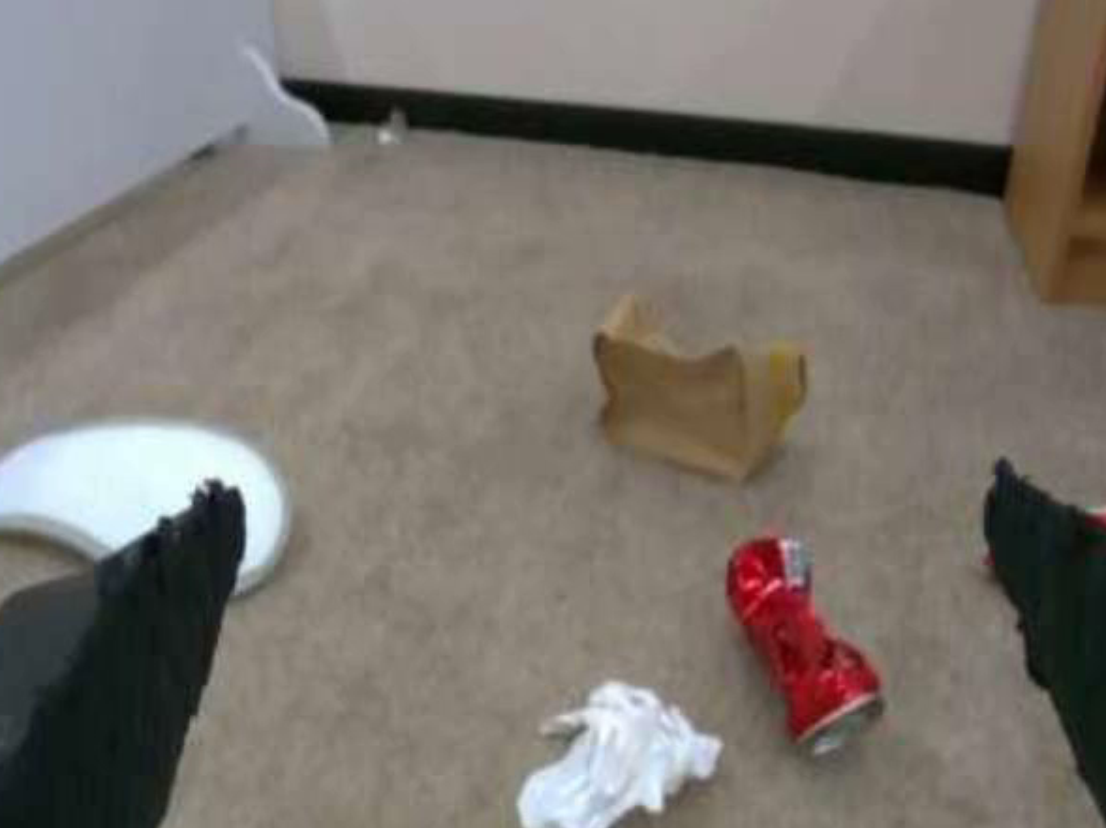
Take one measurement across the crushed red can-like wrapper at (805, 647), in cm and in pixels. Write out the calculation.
True size: about 12.0 cm
Opposite edges: (751, 540), (842, 721)
Apparent size = sqrt((842 - 751)^2 + (721 - 540)^2) = 203 px
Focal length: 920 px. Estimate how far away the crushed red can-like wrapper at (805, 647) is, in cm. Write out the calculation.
Distance = focal length * true size / apparent size = 920 * 12.0 / 203 = 54.4 cm
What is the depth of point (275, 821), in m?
0.508
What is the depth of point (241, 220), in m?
1.187
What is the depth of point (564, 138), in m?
1.434
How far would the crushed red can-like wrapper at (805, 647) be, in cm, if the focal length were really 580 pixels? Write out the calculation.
Distance = focal length * true size / apparent size = 580 * 12.0 / 203 = 34.3 cm
